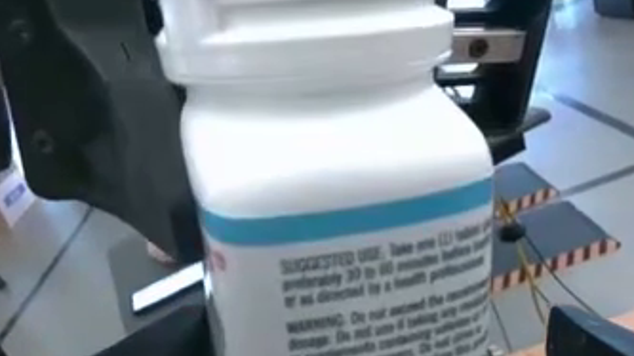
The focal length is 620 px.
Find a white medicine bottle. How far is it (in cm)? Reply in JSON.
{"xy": [337, 155], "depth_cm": 7.8}
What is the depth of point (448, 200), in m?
0.079
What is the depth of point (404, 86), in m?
0.083
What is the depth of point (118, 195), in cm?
12.5
